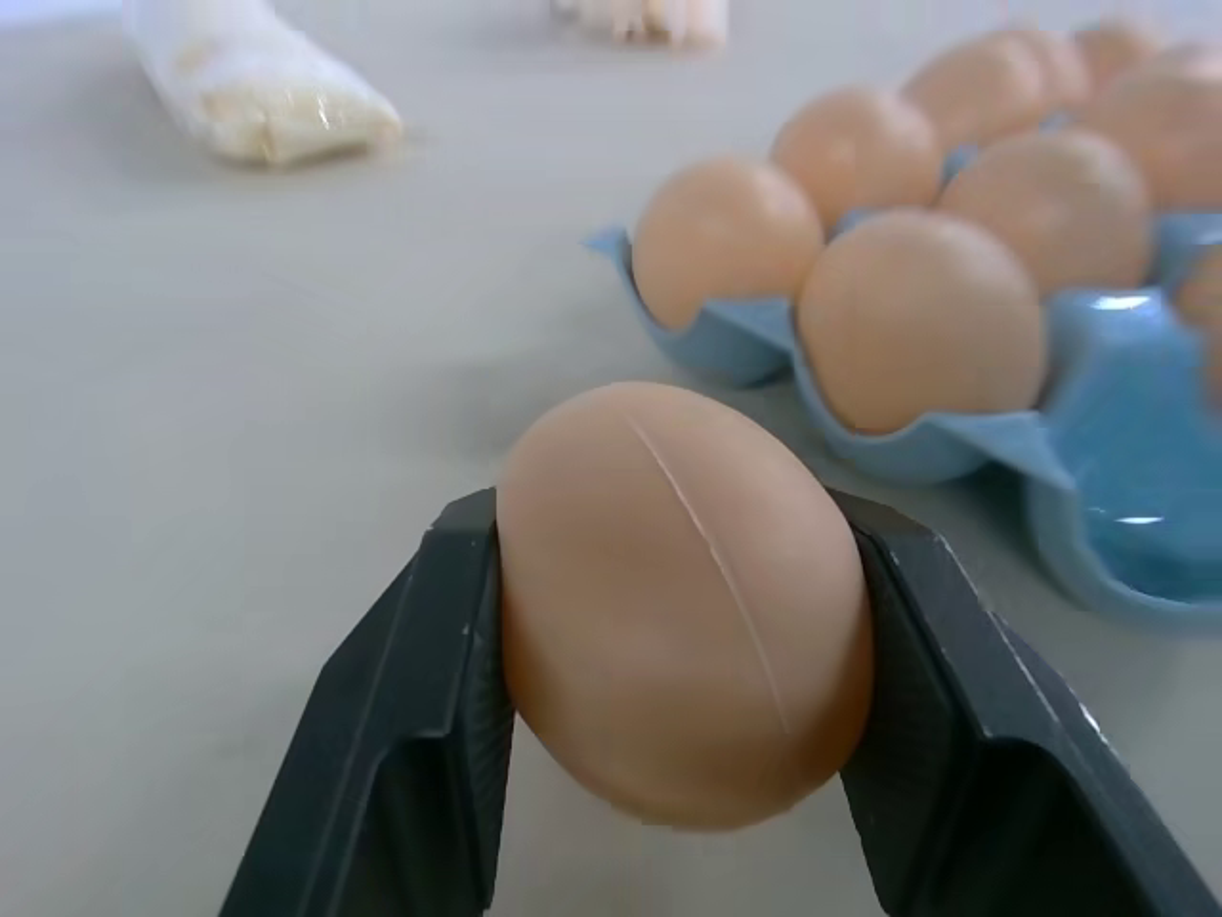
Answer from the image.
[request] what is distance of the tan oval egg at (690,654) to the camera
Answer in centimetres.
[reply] 6.7 cm
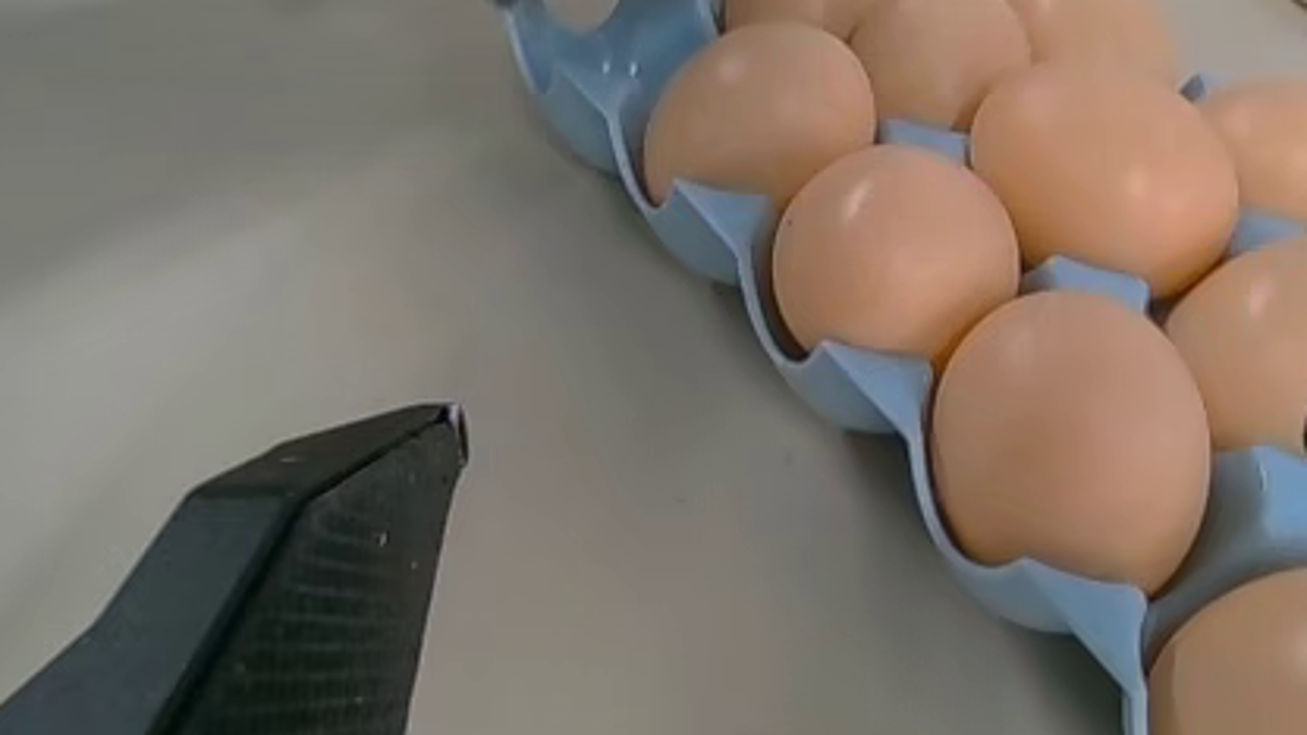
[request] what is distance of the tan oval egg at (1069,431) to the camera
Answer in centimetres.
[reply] 17.9 cm
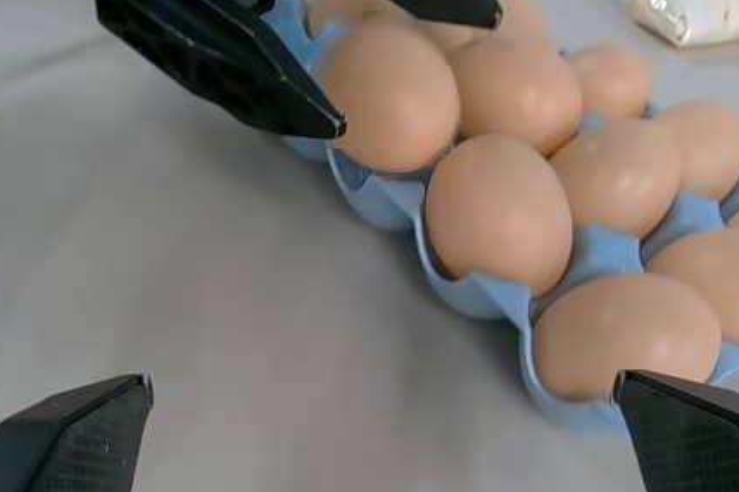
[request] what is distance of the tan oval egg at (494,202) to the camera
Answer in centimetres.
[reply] 19.5 cm
